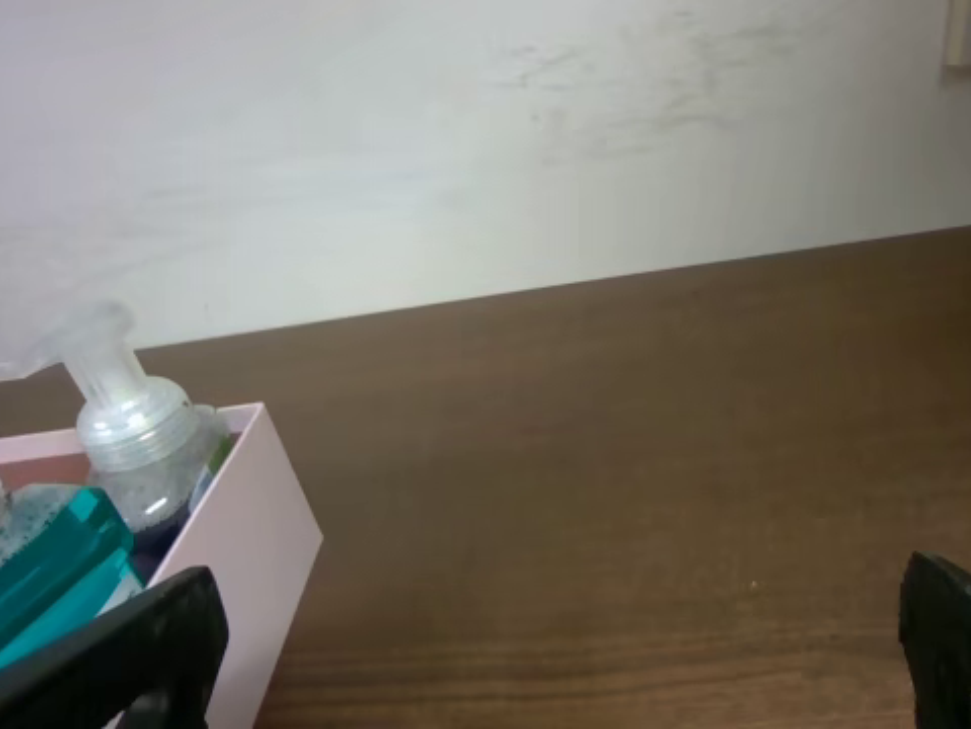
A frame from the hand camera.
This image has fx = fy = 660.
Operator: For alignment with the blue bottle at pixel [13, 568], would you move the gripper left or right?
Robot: left
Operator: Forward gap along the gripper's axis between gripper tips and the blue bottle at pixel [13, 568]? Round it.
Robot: about 7 centimetres
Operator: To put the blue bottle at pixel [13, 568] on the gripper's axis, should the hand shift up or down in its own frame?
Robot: down
